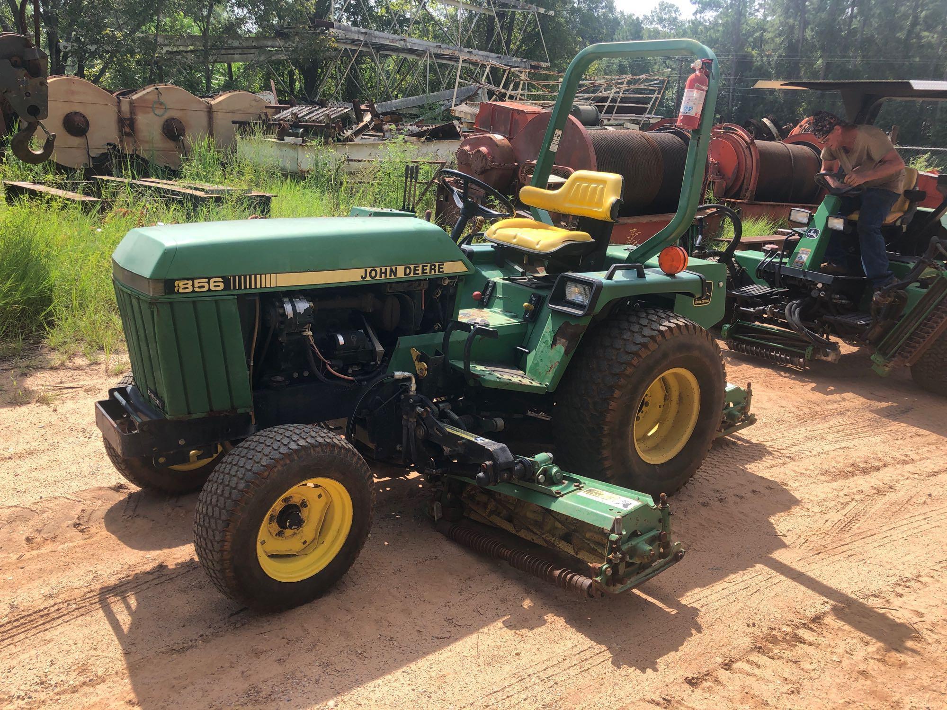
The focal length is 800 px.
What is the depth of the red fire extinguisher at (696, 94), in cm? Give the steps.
Opposite edges: (703, 59), (686, 129)
Actual size: about 34.6 cm
Size in the image = sqrt((703 - 686)^2 + (129 - 59)^2) = 72 px
Distance from the camera = focal length * actual size / size in the image = 800 * 34.6 / 72 = 384.4 cm
